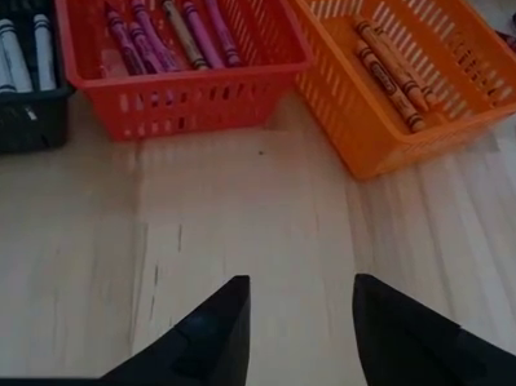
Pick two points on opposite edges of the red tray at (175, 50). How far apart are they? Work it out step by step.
Real size ≈ 11.2 cm
Opposite edges: (64, 63), (311, 63)
Apparent size = 311 - 64 = 247 px
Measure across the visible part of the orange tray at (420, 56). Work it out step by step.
Real size ≈ 11.9 cm
Opposite edges: (305, 99), (477, 13)
Apparent size = √((477 - 305)² + (99 - 13)²) = 192 px
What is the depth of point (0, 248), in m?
0.190
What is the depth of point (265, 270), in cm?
20.9
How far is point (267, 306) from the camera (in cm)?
20.1
